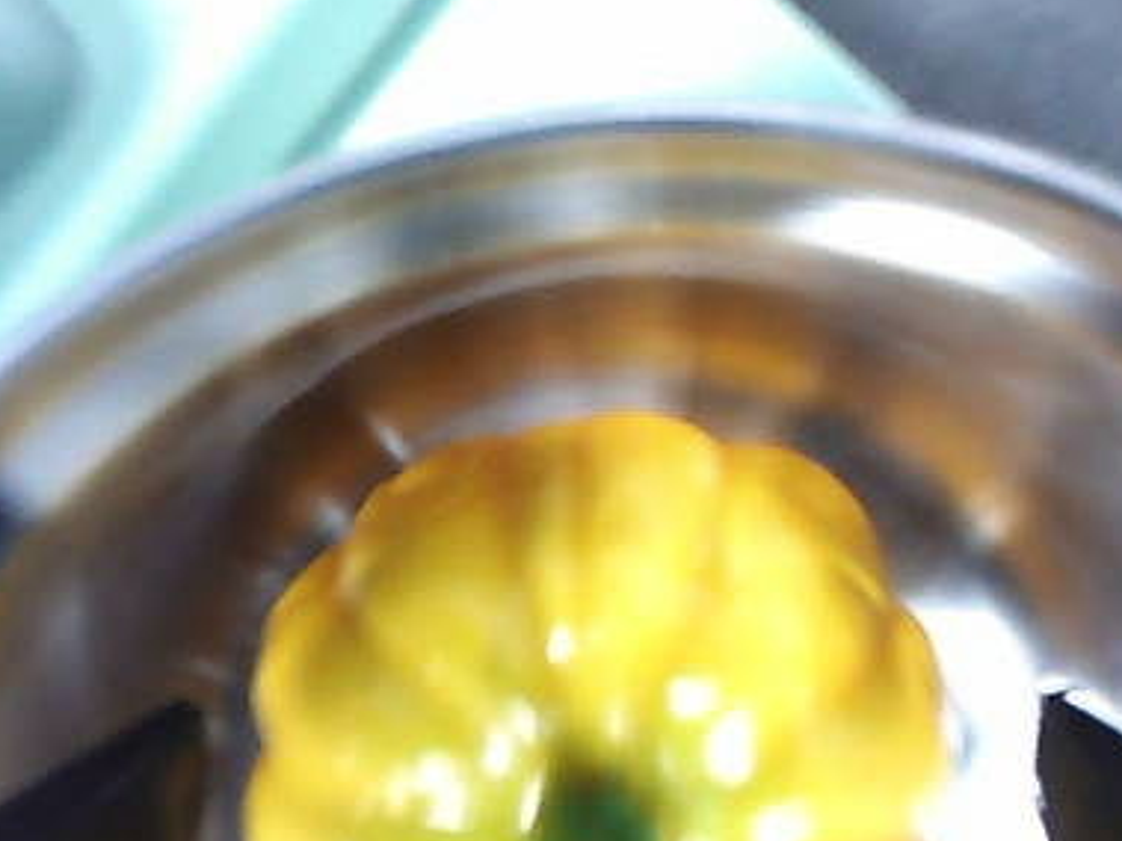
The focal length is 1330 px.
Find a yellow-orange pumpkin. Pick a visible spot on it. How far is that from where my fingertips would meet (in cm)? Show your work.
Where the fingertips would meet: pixel (626, 742), depth ≈ 12.3 cm
Yellow-orange pumpkin: pixel (593, 753), depth ≈ 13.0 cm
Forward = object depth - fingertip depth = 13.0 - 12.3 = 0.7 cm
Right of the fingertips ≈ -0.3 cm
Down from the fingertips ≈ 0.3 cm
Distance = √(forward² + right² + down²) = √(0.7² + (-0.3)² + 0.3²) = 0.8 cm
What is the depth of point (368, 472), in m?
0.137
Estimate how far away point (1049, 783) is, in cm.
11.6
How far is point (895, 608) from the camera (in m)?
0.140
